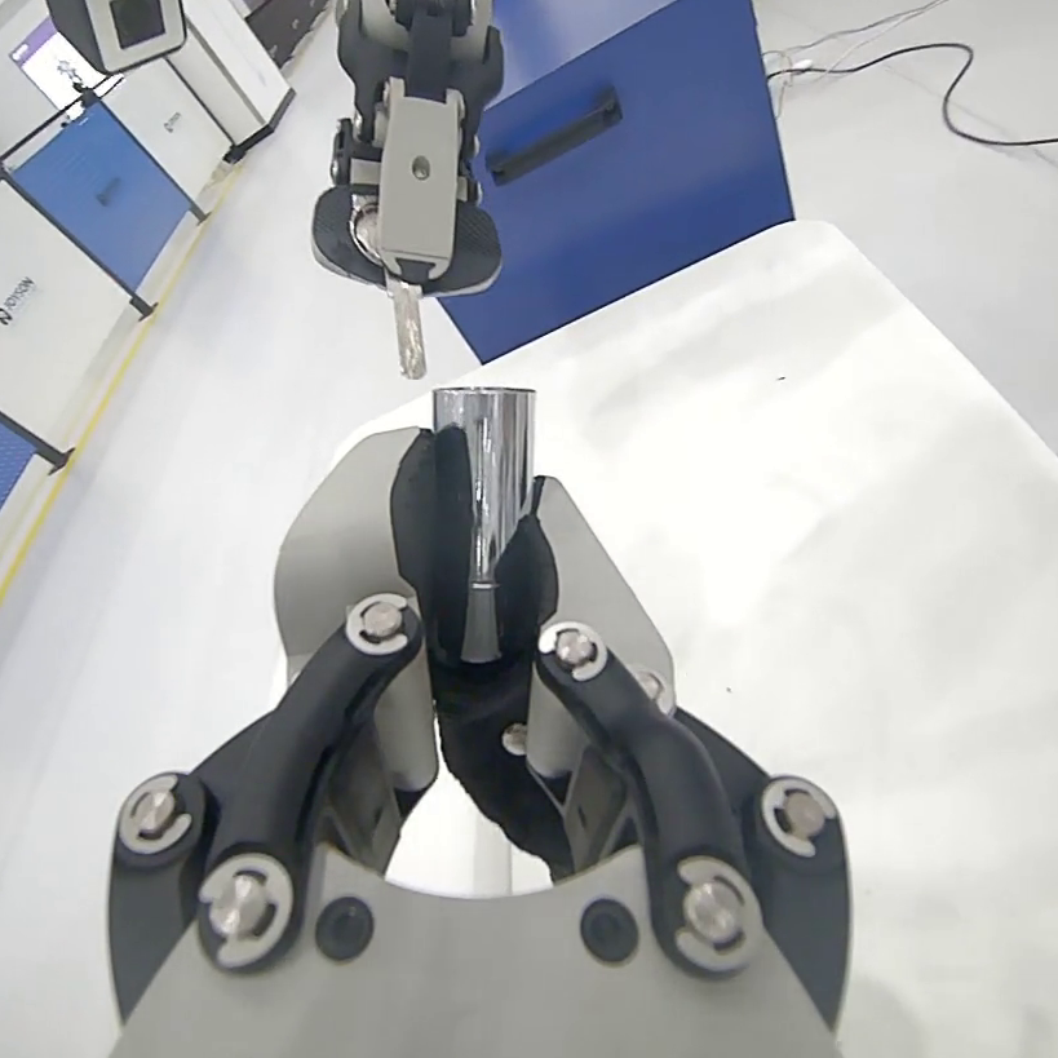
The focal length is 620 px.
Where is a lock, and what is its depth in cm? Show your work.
Pixel: (483, 474)
Edges: (483, 386), (483, 662)
Span in the image = 662 - 386 = 276 px
Actual span ≈ 5.1 cm
Depth = focal length × actual span / span in the image = 620 × 5.1 / 276 = 11.5 cm
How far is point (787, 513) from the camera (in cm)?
43.1
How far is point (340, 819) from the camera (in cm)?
7.5
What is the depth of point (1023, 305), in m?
1.10
